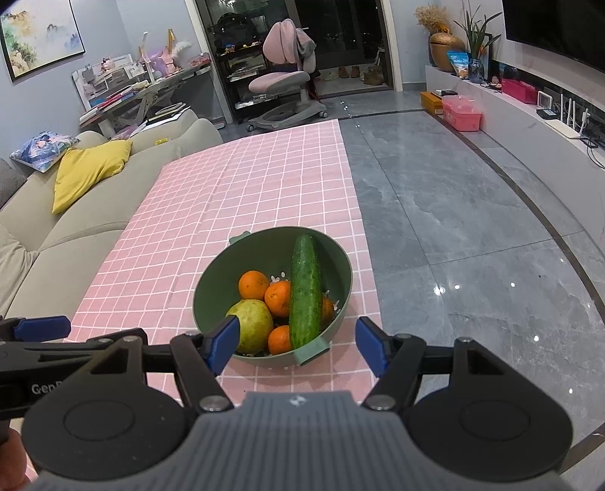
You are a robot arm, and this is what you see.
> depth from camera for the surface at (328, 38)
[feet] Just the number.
9.4
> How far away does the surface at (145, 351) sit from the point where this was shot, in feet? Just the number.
0.3
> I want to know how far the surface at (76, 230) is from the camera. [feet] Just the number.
2.6
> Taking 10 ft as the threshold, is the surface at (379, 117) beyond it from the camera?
No.
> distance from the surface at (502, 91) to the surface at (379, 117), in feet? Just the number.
3.2
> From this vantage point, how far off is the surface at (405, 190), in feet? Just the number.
4.0
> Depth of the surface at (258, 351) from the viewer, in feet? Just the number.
1.1
